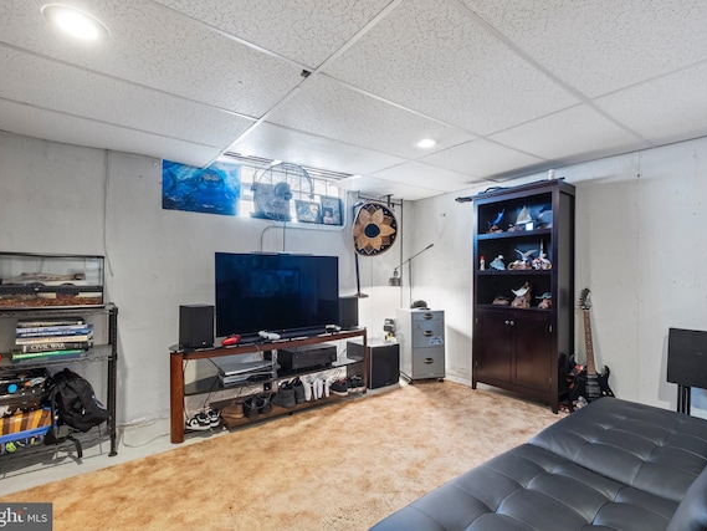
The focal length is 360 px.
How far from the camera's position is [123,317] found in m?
2.92

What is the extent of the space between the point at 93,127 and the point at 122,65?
962mm

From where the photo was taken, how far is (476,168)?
339cm

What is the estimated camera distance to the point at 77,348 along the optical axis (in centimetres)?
247

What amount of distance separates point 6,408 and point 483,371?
3753 millimetres

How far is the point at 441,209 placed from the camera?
14.8ft

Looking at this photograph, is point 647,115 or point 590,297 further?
point 590,297

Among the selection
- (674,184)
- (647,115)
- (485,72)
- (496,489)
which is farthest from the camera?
(674,184)

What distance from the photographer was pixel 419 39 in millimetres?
1506

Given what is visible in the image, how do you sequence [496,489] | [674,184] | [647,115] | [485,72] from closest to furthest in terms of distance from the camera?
[496,489] → [485,72] → [647,115] → [674,184]

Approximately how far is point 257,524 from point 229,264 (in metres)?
1.91

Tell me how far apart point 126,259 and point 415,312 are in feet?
9.17

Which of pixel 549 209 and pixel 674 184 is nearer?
pixel 674 184

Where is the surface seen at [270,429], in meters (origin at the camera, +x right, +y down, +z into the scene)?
(-0.65, 1.29, 2.84)

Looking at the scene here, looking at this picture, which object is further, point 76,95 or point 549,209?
point 549,209

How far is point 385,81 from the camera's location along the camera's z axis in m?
1.84

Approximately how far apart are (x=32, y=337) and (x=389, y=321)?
122 inches

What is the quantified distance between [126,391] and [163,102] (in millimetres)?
2240

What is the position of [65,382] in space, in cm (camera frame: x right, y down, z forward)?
(-191, 77, 244)

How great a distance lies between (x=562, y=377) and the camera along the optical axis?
3.13 m

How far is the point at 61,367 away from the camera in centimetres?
274

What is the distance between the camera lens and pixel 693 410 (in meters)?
2.60

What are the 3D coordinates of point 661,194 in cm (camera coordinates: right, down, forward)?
(245, -56, 277)
